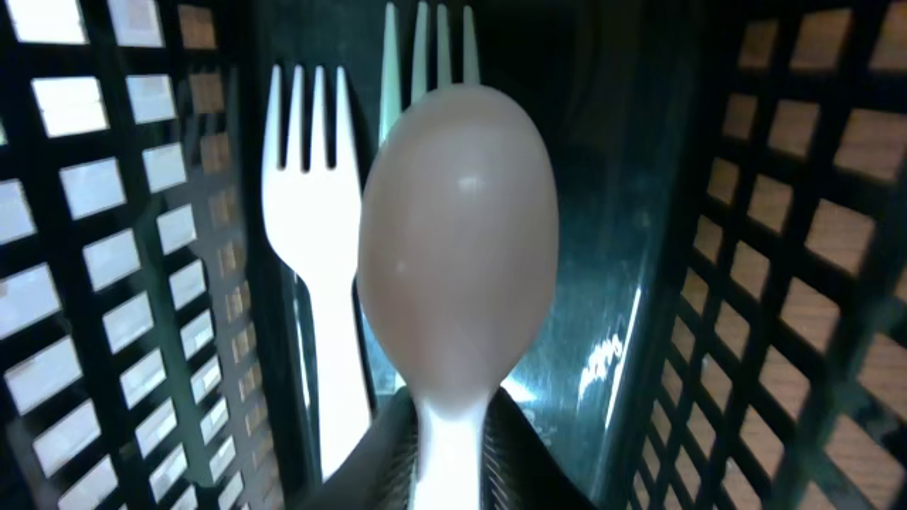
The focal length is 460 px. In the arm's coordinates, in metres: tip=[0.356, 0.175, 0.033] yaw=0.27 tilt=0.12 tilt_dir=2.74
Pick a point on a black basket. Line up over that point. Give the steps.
Black basket: pixel (794, 213)
Spot straight below the gripper: (448, 418)
Error right in the image ≈ 0.054 m
Error up in the image ≈ 0.047 m
Image right, in the arm's axes = (cos(yaw), sin(yaw)) = (cos(0.27), sin(0.27)) = (0.964, 0.267)
Image up, in the arm's axes = (-sin(yaw), cos(yaw)) = (-0.267, 0.964)
Move = error right × image right + error up × image up = 0.054 × (0.964, 0.267) + 0.047 × (-0.267, 0.964) = (0.040, 0.060) m
Target = tip + move = (0.356, 0.175) + (0.040, 0.060) = (0.396, 0.235) m
Distance to move = √(0.040² + 0.060²) = 0.072 m
Lined up before the move (within 0.02 m)? 0.072 ≥ 0.02, so no
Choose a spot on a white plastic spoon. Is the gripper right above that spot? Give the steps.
White plastic spoon: pixel (454, 255)
Spot straight below the gripper: (448, 418)
Error right in the image ≈ 0.001 m
Error up in the image ≈ 0.037 m
Image right, in the arm's axes = (cos(yaw), sin(yaw)) = (cos(0.27), sin(0.27)) = (0.964, 0.267)
Image up, in the arm's axes = (-sin(yaw), cos(yaw)) = (-0.267, 0.964)
Move = error right × image right + error up × image up = 0.001 × (0.964, 0.267) + 0.037 × (-0.267, 0.964) = (-0.009, 0.036) m
Target = tip + move = (0.356, 0.175) + (-0.009, 0.036) = (0.347, 0.211) m
Distance to move = √((-0.009)² + 0.036²) = 0.037 m
Lined up (within 0.02 m)? 0.037 ≥ 0.02, so no
